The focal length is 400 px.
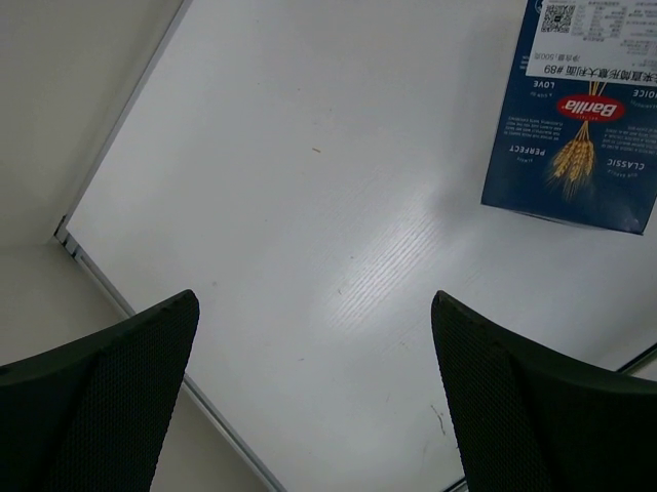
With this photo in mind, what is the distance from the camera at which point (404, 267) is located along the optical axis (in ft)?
1.63

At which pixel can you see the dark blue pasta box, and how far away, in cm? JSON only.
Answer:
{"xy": [580, 113], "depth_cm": 34.6}

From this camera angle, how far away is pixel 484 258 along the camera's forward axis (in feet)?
1.52

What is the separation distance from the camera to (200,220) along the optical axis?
0.60 metres

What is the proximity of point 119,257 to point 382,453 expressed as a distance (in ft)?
1.68

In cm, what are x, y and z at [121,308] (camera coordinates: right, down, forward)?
(-36.1, 10.2, 69.9)

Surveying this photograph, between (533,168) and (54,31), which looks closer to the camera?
(533,168)

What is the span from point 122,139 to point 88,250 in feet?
0.67

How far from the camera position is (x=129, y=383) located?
0.10 m

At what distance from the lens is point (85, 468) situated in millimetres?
81

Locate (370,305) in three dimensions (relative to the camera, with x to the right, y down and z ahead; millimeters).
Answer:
(53, 72, 519)

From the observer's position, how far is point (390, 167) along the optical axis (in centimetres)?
48.8

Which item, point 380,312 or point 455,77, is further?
point 380,312

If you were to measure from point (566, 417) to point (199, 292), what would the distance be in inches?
23.69

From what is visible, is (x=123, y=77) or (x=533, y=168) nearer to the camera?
(x=533, y=168)

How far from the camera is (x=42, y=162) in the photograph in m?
0.60

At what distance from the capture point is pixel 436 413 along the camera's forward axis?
505 millimetres

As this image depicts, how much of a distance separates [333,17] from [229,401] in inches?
21.99
